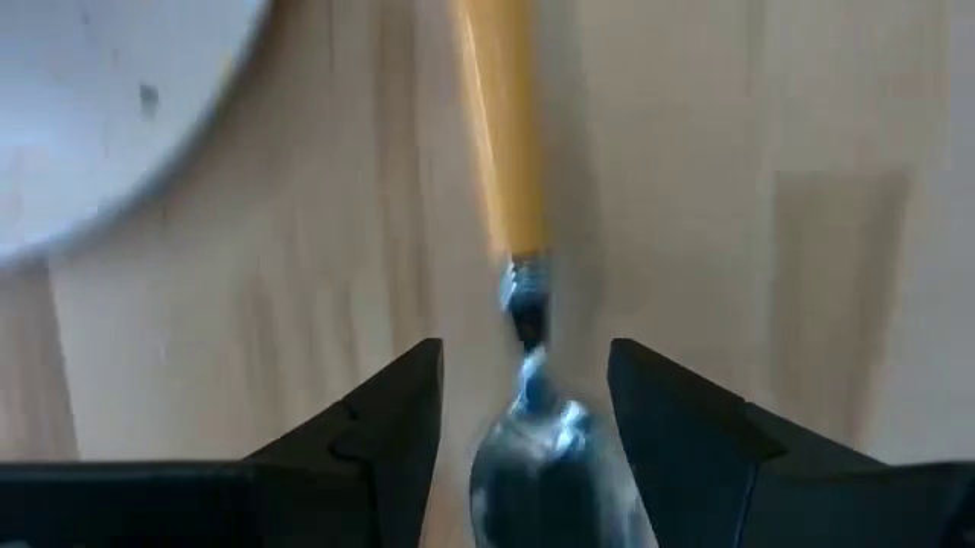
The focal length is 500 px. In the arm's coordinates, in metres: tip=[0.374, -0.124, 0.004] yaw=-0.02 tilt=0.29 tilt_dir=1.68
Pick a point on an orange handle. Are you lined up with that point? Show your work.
Orange handle: pixel (515, 113)
Where the gripper would land: (534, 352)
Error right in the image ≈ -0.004 m
Error up in the image ≈ 0.056 m
Image right, in the arm's axes = (cos(yaw), sin(yaw)) = (cos(-0.02), sin(-0.02)) = (1.000, -0.020)
Image up, in the arm's axes = (-sin(yaw), cos(yaw)) = (0.020, 1.000)
Move = error right × image right + error up × image up = -0.004 × (1.000, -0.020) + 0.056 × (0.020, 1.000) = (-0.003, 0.056) m
Target = tip + move = (0.374, -0.124) + (-0.003, 0.056) = (0.371, -0.068) m
Distance to move = √((-0.003)² + 0.056²) = 0.056 m
Lined up (within 0.02 m)? 0.056 ≥ 0.02, so no
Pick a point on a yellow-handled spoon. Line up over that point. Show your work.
Yellow-handled spoon: pixel (553, 489)
Where the gripper would land: (534, 352)
Error right in the image ≈ 0.005 m
Error up in the image ≈ -0.036 m
Image right, in the arm's axes = (cos(yaw), sin(yaw)) = (cos(-0.02), sin(-0.02)) = (1.000, -0.020)
Image up, in the arm's axes = (-sin(yaw), cos(yaw)) = (0.020, 1.000)
Move = error right × image right + error up × image up = 0.005 × (1.000, -0.020) + (-0.036) × (0.020, 1.000) = (0.004, -0.036) m
Target = tip + move = (0.374, -0.124) + (0.004, -0.036) = (0.378, -0.160) m
Distance to move = √(0.004² + (-0.036)²) = 0.036 m
Already lined up (within 0.02 m)? 0.036 ≥ 0.02, so no
